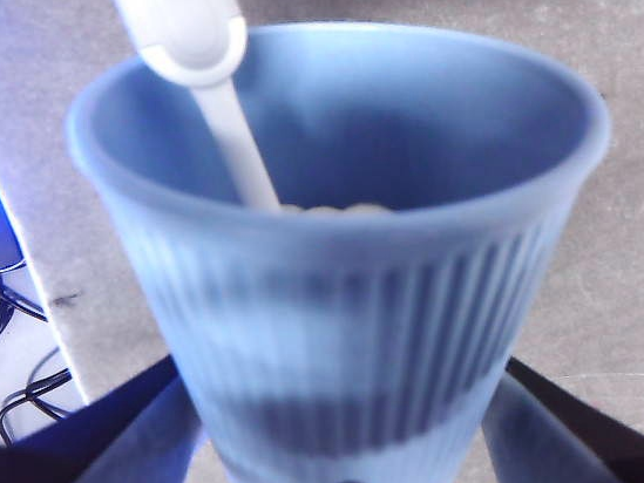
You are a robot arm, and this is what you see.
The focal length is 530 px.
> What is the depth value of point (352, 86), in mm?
Approximately 114 mm
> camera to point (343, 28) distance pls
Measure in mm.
Approximately 108 mm
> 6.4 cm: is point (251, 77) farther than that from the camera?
Yes
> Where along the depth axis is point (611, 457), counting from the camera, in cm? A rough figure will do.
Approximately 8 cm
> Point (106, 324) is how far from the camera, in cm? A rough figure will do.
Approximately 20 cm
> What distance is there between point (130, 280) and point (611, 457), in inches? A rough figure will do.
Approximately 7 in
